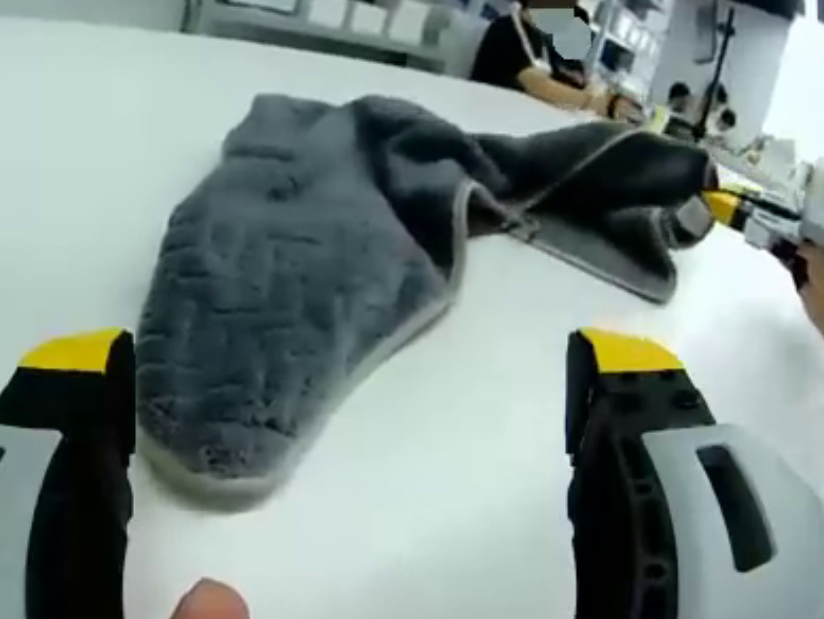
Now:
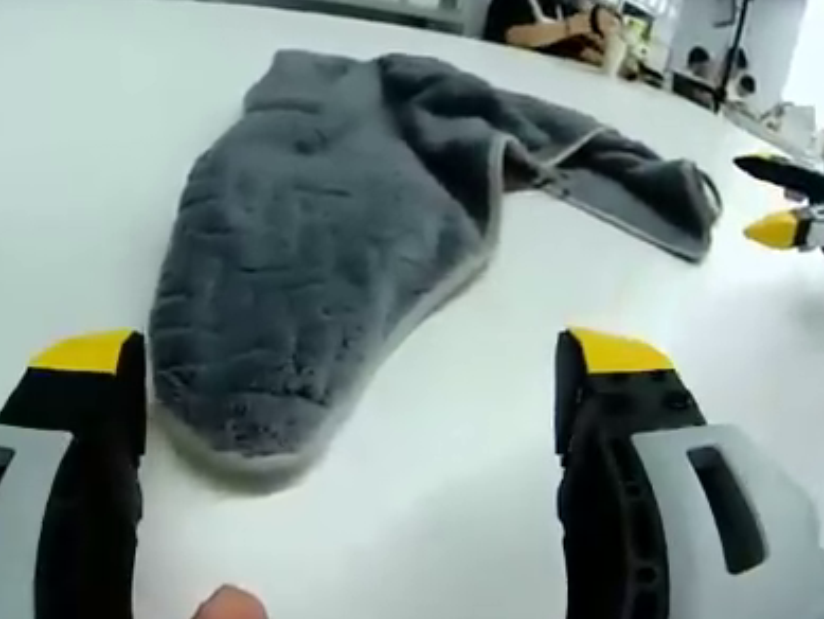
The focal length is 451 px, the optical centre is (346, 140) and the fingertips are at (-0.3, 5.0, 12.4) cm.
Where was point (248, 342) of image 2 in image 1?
[220, 378]
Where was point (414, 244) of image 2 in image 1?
[377, 291]
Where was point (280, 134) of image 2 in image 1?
[256, 182]
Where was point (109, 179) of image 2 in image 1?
[92, 216]
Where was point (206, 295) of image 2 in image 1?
[183, 335]
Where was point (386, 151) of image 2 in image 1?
[357, 197]
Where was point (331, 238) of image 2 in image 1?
[300, 285]
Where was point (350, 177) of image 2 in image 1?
[320, 225]
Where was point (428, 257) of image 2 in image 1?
[391, 303]
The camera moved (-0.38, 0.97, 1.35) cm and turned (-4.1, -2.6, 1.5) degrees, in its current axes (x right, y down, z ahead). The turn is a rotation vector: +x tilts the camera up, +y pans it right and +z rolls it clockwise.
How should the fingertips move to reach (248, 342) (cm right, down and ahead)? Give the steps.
In image 1: (220, 378)
Lens distortion: too large to triangulate
Depth by eye ≈ 11.8 cm
Right of the camera ≈ -2.8 cm
Down from the camera ≈ 5.8 cm
From the fingertips = (right, down, depth) − fingertips = (-2.8, 5.8, 11.8) − (-0.3, 5.0, 12.4) = (-2.5, 0.8, -0.6) cm
Between the fingers? maybe
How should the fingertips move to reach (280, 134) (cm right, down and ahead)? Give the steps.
In image 1: (256, 182)
Lens distortion: too large to triangulate
Depth by eye ≈ 24.5 cm
Right of the camera = (x − centre x) × depth / focal length = (280 − 346) × 24.5 / 451 = -3.6 cm
Down from the camera = (y − centre y) × depth / focal length = (134 − 140) × 24.5 / 451 = -0.3 cm
From the fingertips = (right, down, depth) − fingertips = (-3.6, -0.3, 24.5) − (-0.3, 5.0, 12.4) = (-3.3, -5.3, 12.1) cm
Between the fingers? no
